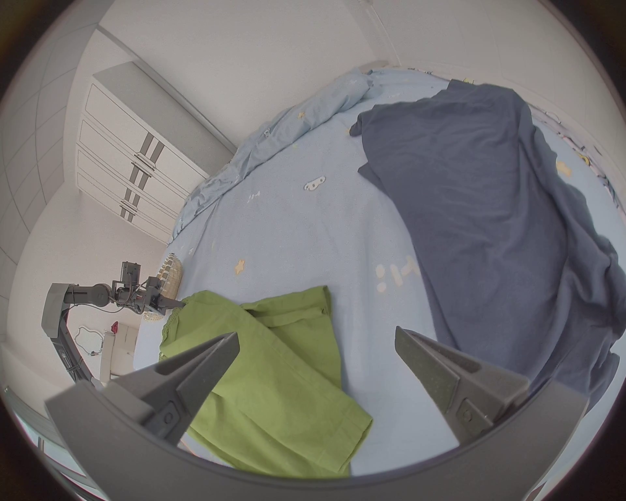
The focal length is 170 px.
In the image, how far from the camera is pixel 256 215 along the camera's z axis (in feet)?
1.346

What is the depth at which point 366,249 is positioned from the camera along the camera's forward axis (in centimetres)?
20.5

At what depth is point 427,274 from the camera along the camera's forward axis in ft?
0.467

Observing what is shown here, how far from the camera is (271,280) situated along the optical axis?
10.69 inches

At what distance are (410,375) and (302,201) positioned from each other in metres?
0.319

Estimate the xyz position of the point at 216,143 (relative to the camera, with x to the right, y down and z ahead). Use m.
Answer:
(-0.937, -1.044, 1.345)

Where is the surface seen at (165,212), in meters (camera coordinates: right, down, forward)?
(-1.614, -0.425, 1.477)

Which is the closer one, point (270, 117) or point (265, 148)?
point (265, 148)

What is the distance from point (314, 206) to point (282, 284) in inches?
5.87

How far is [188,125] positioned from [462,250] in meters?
1.924

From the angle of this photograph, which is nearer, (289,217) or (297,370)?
(297,370)

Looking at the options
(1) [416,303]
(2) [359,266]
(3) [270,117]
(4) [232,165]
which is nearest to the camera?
(1) [416,303]

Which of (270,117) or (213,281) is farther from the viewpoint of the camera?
(270,117)

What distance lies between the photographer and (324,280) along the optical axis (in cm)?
21.6

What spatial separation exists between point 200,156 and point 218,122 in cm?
44.8

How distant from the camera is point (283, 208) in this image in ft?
1.169

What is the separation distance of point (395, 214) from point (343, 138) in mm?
292

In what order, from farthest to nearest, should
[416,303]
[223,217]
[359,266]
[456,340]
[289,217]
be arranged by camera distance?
[223,217], [289,217], [359,266], [416,303], [456,340]

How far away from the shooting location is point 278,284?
257mm

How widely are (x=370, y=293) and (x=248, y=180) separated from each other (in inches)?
24.13

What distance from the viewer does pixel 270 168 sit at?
0.532 m

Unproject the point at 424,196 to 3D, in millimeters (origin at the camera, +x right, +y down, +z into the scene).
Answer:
(136, -66, 177)

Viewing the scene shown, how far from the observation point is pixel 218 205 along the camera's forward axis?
67.4 cm
